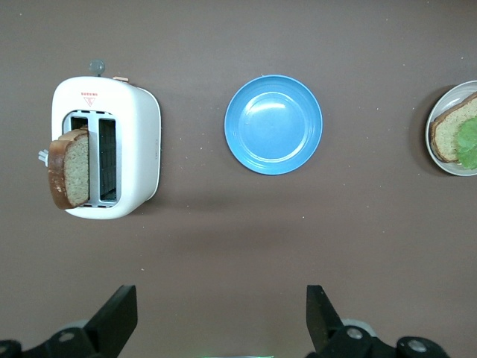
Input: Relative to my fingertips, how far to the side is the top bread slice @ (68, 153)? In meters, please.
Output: Best guess: 0.22 m to the left.
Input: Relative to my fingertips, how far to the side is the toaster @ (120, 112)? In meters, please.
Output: Best guess: 0.17 m to the left.
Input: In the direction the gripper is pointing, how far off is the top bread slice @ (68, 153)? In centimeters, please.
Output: 23 cm ahead.
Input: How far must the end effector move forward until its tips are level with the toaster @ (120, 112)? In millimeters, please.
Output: About 283 mm, forward only.
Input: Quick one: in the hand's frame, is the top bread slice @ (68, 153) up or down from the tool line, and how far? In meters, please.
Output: It's 0.08 m up.
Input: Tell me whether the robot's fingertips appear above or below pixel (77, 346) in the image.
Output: The robot's fingertips appear above pixel (77, 346) in the image.
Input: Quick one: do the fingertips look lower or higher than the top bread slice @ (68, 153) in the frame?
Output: In the frame, the fingertips appear lower than the top bread slice @ (68, 153).
